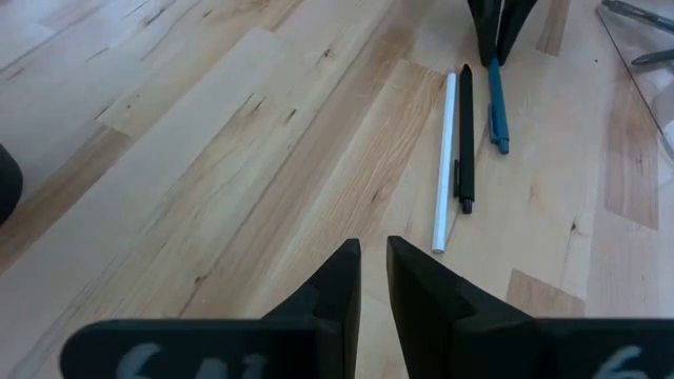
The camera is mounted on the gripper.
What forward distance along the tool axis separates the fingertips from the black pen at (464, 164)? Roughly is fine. 140 mm.
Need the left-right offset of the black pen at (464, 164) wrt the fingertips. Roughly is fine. Right by 79 mm.
